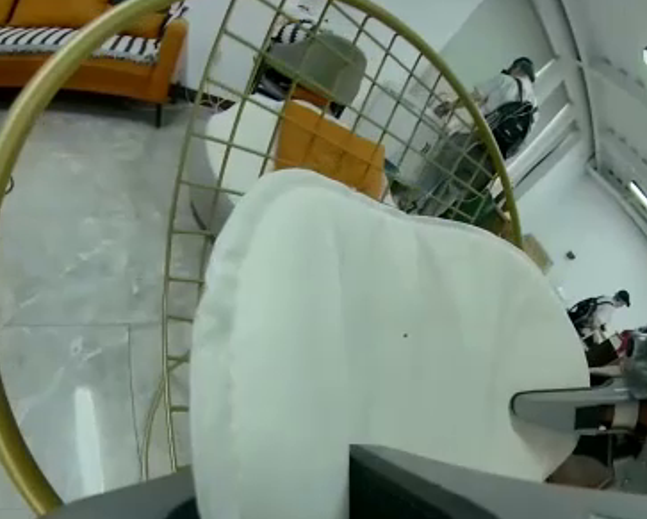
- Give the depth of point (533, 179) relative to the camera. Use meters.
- About 3.928 m.
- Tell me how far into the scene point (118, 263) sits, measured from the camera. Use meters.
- About 0.656 m.
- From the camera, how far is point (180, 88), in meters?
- About 1.594 m.
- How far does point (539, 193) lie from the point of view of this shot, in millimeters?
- About 4189 mm.
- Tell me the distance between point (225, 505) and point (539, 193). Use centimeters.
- About 583.5 cm.
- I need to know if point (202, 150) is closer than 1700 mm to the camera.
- Yep.
